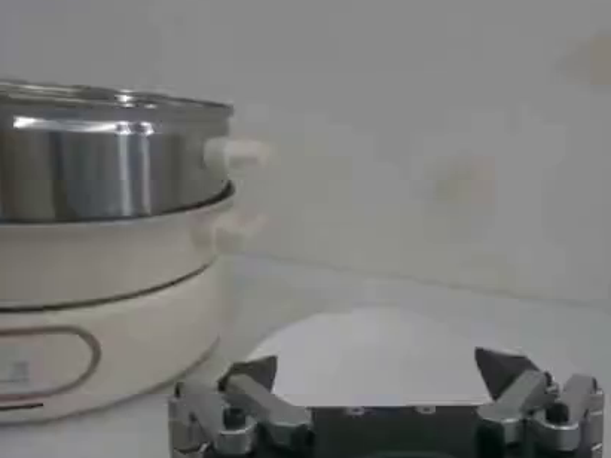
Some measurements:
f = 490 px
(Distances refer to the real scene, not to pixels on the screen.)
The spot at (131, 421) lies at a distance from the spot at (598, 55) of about 627 mm.
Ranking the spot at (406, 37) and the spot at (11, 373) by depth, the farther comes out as the spot at (406, 37).
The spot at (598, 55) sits 558 mm from the camera.
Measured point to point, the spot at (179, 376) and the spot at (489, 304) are 400 mm apart.
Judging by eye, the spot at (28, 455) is 327 mm from the camera.
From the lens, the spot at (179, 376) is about 417 mm away.
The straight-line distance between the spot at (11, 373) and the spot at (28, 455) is 54 mm.
